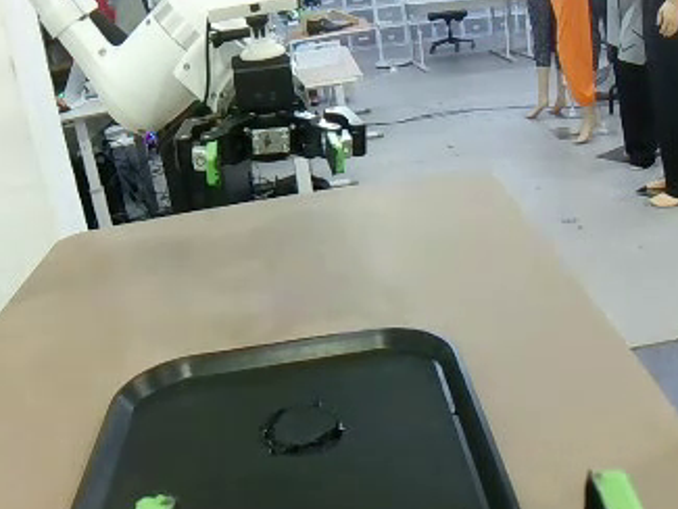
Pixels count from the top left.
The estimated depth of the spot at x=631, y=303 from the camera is 2.6 m.
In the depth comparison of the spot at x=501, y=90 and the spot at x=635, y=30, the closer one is the spot at x=635, y=30.
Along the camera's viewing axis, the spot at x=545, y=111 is 5.2 m out.
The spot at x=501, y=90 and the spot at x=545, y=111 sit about 0.4 m from each other.
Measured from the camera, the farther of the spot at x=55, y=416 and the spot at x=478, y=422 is the spot at x=55, y=416.
